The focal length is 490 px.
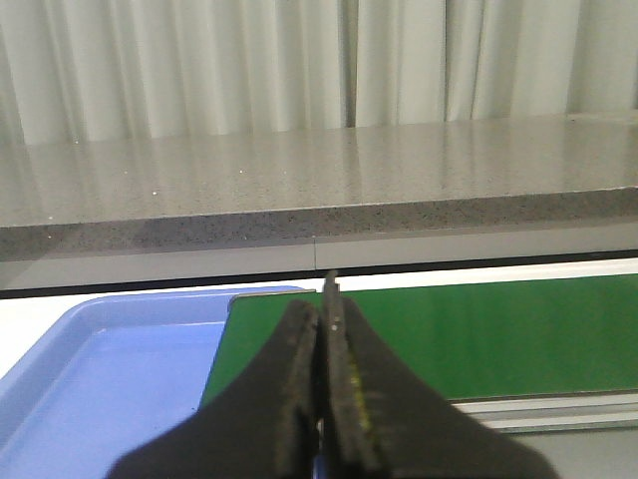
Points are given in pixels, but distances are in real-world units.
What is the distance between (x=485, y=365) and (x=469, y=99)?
906mm

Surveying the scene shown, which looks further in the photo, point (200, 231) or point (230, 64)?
point (230, 64)

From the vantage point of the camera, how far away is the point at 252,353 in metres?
0.362

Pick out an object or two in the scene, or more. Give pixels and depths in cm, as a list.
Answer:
- belt (478, 330): 37.0 cm
- blue tray (111, 370): 46.2 cm

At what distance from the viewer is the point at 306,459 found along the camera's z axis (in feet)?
0.241

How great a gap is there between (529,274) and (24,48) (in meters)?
1.090

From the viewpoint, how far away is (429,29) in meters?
1.061

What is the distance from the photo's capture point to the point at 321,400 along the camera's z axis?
0.318 ft

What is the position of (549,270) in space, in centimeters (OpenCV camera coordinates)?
(28.5, 6.6, 61.0)

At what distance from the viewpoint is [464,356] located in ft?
1.116

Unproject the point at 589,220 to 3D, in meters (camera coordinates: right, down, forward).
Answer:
(0.335, 0.003, 0.612)

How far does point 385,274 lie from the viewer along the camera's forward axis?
2.090 feet

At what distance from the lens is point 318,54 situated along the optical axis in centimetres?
108.3

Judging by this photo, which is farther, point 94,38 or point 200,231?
point 94,38

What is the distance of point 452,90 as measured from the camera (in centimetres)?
111.0

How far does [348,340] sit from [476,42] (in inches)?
43.93

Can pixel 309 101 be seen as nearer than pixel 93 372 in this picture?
No

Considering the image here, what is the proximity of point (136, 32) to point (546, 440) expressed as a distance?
1055 mm
